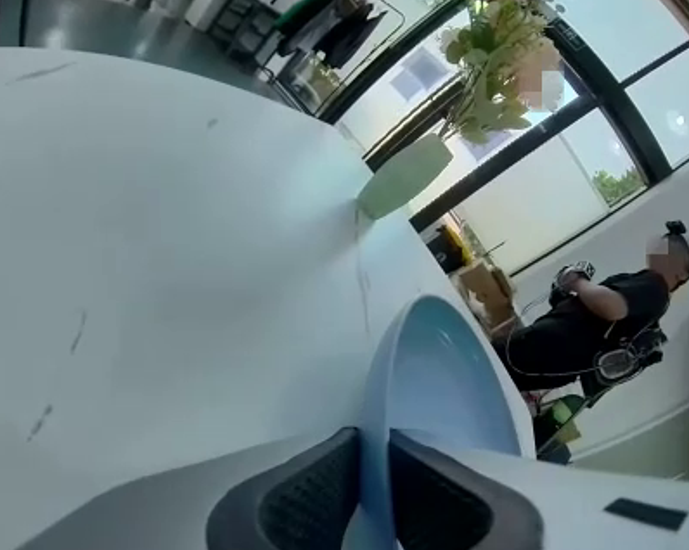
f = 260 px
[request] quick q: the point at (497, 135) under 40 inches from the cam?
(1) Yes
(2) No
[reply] (2)
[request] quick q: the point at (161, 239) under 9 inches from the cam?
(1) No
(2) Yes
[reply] (2)
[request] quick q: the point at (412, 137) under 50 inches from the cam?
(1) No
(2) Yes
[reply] (1)
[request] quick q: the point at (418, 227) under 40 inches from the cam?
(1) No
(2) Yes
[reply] (1)
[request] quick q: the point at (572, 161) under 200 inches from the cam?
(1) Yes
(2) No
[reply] (1)
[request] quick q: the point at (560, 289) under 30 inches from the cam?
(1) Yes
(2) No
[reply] (2)
